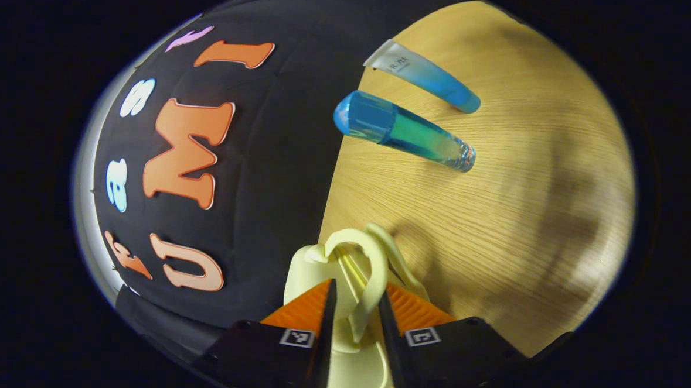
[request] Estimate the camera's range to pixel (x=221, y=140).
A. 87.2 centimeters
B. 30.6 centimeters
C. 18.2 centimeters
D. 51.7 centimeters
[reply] D. 51.7 centimeters
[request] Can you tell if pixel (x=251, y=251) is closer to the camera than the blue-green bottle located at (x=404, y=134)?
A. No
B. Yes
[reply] A. No
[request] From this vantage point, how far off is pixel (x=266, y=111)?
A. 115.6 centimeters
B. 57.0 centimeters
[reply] B. 57.0 centimeters
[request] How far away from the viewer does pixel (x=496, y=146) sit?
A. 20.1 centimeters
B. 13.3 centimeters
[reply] B. 13.3 centimeters
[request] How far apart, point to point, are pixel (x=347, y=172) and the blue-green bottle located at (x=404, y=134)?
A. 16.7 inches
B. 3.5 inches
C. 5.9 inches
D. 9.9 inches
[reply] A. 16.7 inches
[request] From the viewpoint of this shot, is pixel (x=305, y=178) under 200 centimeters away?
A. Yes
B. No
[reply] A. Yes
